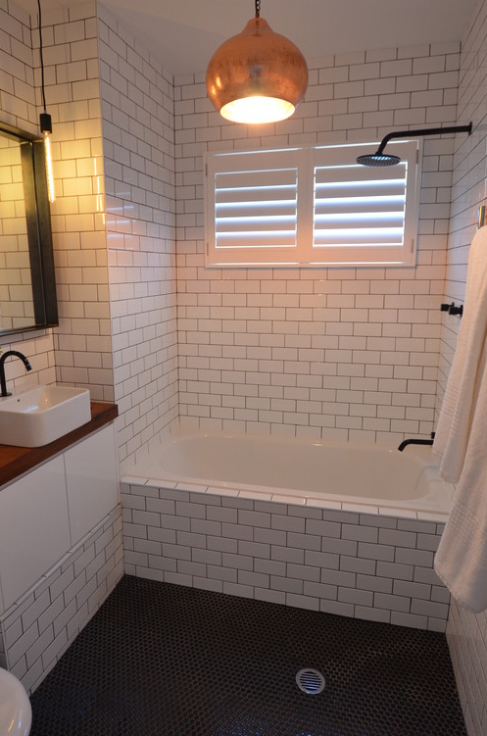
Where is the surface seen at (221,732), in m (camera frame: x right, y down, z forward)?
(-0.08, 1.35, 1.73)

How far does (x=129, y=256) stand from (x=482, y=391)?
1895mm

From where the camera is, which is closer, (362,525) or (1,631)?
(1,631)

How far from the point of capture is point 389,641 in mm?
2161

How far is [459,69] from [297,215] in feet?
3.74

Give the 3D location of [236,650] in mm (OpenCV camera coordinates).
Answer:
(-33, 1265, 2099)

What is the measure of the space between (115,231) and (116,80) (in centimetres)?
74

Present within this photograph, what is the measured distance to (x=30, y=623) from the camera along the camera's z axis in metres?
1.83

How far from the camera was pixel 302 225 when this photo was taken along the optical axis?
9.49 feet

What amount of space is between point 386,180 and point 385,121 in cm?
33

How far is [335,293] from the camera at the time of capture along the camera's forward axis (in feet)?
9.60

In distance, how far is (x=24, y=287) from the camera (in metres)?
2.18

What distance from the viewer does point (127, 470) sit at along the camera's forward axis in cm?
256

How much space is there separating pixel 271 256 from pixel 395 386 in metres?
1.14

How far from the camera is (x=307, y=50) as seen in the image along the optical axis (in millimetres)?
2609

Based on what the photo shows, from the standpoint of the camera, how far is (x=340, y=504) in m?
2.25

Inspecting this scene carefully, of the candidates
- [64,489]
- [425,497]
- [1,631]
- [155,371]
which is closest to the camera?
[1,631]

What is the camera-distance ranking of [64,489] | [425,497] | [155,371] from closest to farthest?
[64,489] < [425,497] < [155,371]

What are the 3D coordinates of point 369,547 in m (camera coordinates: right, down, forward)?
(0.59, 0.84, 2.20)

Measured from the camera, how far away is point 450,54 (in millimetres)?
2526

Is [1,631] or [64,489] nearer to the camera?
[1,631]

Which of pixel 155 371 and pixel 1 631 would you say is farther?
pixel 155 371

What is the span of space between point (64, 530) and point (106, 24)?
7.70 ft
